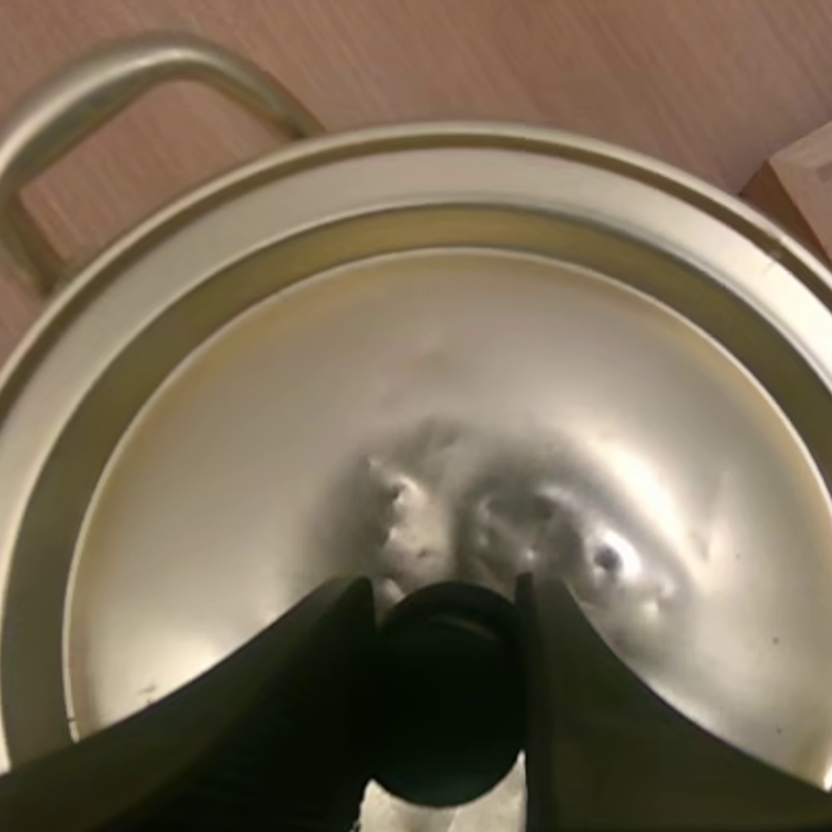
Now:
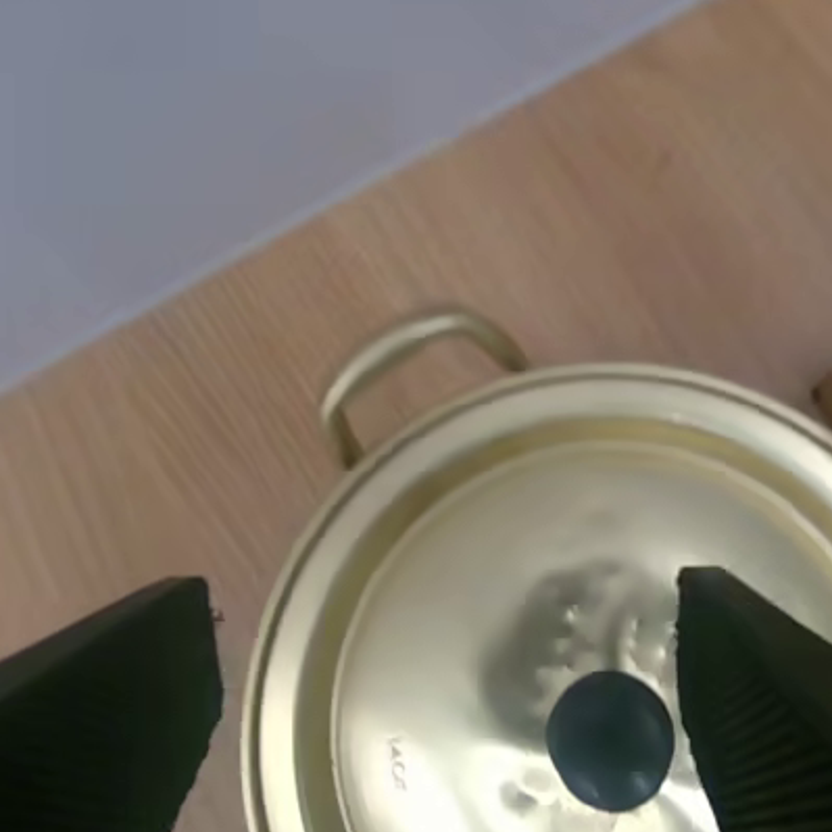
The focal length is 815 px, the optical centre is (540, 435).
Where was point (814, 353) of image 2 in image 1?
[742, 141]
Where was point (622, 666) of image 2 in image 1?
[471, 574]
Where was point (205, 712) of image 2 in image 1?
on the gripper
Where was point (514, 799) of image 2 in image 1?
hidden
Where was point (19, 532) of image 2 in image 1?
out of view
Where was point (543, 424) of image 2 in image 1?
[348, 220]
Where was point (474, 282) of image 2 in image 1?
[285, 51]
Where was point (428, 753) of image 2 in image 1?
hidden
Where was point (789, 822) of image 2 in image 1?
on the gripper
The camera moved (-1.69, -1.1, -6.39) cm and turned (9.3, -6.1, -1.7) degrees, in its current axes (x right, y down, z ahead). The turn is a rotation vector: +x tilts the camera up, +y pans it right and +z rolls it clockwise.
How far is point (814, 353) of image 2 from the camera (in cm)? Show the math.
In image 1: (742, 141)
Lens distortion: small
Without the rotation = (742, 141) rotated by (-9.3, 6.1, 1.7) degrees = (833, 284)
Parallax in y = 284 − 353 = -69 px
Pixels from centre = 284 − 435 = -151 px
Depth = (focal length × move down − pixels from centre × move ahead) / parallax = (815 × (-1.1) − (-151) × (-6.39)) / (-69) = (-896.5 − 964.89) / (-69) = -1861.39 / (-69) = 27.0 cm
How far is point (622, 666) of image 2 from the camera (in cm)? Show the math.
In image 1: (471, 574)
Lens distortion: small
Without the rotation = (471, 574) rotated by (-9.3, 6.1, 1.7) degrees = (551, 714)
Parallax in x = 551 − 622 = -71 px
Pixels from centre = 551 − 540 = 11 px
Depth = (focal length × move right − pixels from centre × move ahead) / parallax = (815 × (-1.69) − 11 × (-6.39)) / (-71) = (-1377.35 − (-70.29)) / (-71) = -1307.06 / (-71) = 18.4 cm
